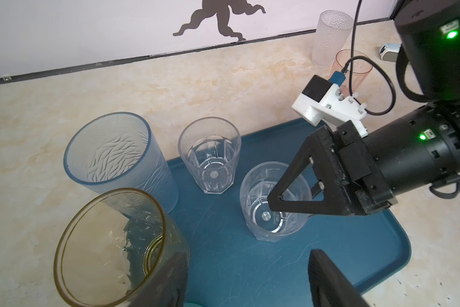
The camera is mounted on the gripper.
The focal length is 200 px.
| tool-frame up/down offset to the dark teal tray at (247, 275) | down 18.0 cm |
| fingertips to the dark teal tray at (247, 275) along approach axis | 11.1 cm |
